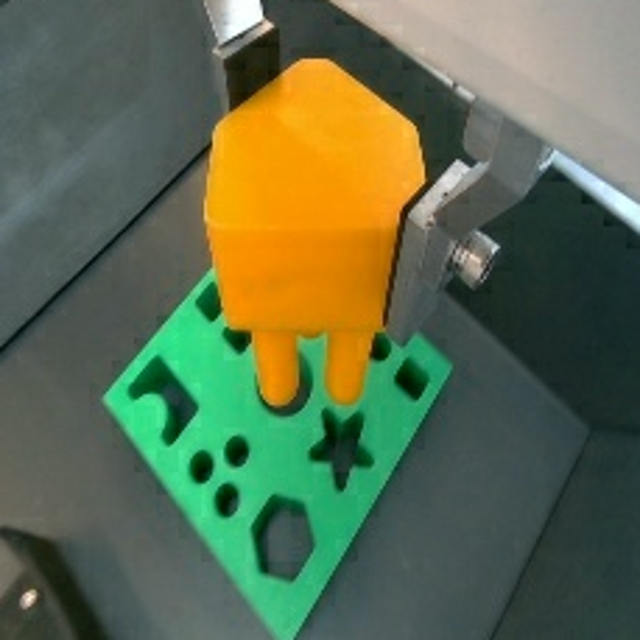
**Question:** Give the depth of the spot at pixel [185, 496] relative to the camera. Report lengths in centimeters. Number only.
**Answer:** 36.3

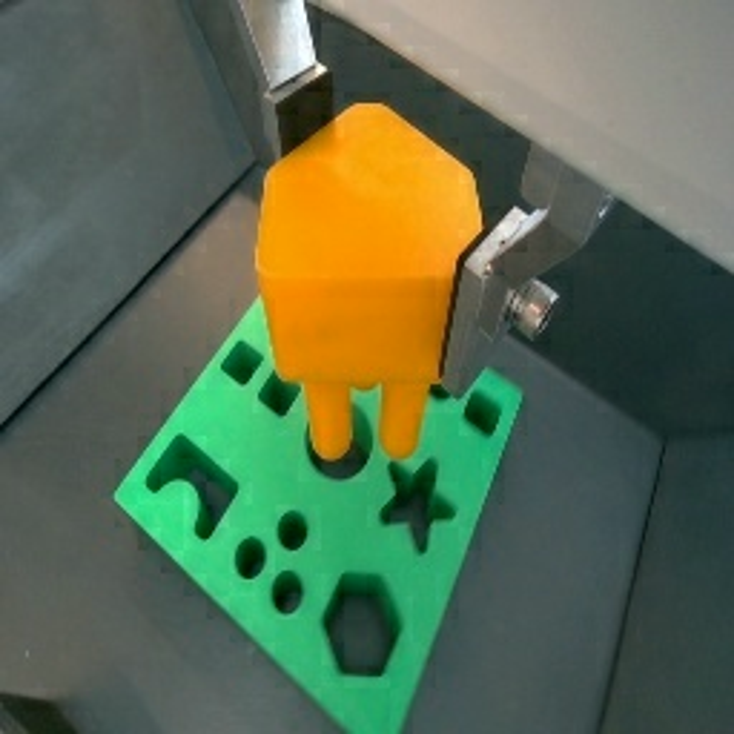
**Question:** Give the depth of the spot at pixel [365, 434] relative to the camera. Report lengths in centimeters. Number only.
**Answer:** 36.8

